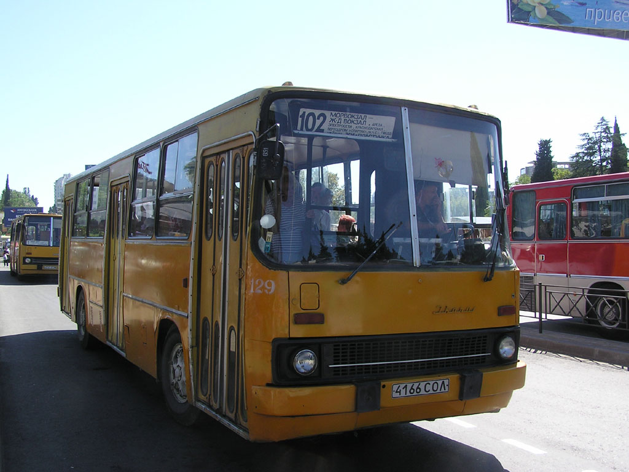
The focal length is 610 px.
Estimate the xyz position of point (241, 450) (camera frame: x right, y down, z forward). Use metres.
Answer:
(-0.63, 1.85, 5.28)

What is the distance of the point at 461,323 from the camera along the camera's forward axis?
183 inches

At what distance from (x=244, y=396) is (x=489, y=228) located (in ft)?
7.78

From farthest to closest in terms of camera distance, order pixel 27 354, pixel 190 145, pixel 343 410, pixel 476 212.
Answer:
1. pixel 27 354
2. pixel 190 145
3. pixel 476 212
4. pixel 343 410

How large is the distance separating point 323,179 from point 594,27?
16.0 metres

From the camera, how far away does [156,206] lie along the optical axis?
6.73 metres

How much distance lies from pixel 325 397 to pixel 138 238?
397 cm

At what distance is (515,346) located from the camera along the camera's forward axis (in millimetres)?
4918

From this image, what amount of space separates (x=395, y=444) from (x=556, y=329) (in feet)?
29.8

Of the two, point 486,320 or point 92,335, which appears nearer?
point 486,320

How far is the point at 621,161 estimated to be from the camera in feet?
252

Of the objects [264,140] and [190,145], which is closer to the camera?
[264,140]

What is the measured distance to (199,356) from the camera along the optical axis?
5.32 m

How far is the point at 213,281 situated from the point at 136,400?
2628 mm

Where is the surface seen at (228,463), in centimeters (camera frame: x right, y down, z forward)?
(-69, 184, 497)

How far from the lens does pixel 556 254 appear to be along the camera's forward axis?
525 inches

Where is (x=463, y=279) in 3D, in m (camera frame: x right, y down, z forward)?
(1.14, 0.33, 4.68)

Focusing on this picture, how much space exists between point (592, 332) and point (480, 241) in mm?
9356

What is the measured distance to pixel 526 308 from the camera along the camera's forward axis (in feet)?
46.1

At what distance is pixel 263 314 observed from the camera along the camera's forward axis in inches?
165

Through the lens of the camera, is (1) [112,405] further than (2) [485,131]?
Yes

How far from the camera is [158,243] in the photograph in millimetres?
6469

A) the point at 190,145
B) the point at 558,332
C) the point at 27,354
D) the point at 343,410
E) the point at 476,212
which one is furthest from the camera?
the point at 558,332
